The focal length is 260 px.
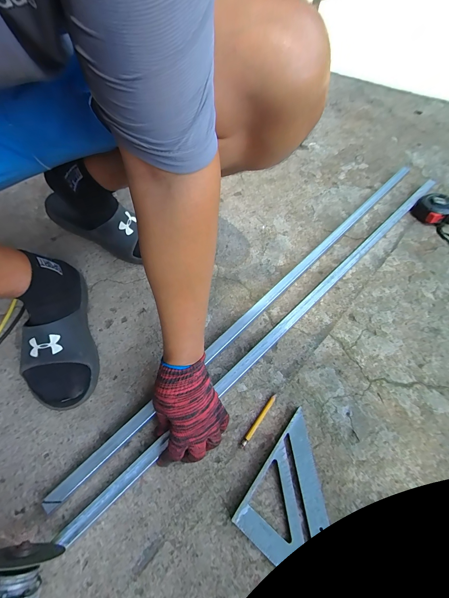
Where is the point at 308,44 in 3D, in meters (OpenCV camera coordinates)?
(0.070, -0.212, 0.213)

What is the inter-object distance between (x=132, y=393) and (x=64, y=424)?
11.0 centimetres

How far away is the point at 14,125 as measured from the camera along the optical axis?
0.295 meters

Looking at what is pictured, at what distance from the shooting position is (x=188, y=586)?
0.315 meters

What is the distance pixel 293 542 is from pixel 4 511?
0.392 meters

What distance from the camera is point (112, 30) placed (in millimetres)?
142

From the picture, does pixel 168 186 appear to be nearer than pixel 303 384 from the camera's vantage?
Yes

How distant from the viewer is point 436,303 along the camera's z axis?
52.9cm

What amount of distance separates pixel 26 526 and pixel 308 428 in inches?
16.48

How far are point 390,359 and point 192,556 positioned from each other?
42.9 centimetres

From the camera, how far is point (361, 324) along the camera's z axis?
1.645ft

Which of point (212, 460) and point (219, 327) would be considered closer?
point (212, 460)

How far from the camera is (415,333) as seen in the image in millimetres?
493

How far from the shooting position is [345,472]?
379mm

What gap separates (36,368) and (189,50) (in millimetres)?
467

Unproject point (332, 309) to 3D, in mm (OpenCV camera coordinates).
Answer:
(215, 21, 517)

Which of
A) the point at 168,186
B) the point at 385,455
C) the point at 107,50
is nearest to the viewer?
the point at 107,50

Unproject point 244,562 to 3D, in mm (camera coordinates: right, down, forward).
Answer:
(25, 335, 327)

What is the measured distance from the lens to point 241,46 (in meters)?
0.215

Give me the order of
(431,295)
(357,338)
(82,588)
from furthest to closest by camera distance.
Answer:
(431,295) → (357,338) → (82,588)

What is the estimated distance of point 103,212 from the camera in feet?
1.718

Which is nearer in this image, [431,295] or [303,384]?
[303,384]

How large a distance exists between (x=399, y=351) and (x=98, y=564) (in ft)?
1.831
